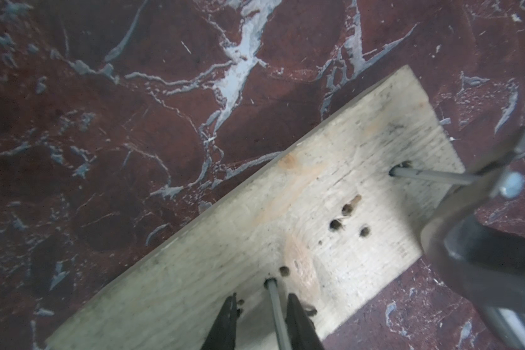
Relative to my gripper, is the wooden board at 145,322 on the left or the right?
Pretty sure it's left.
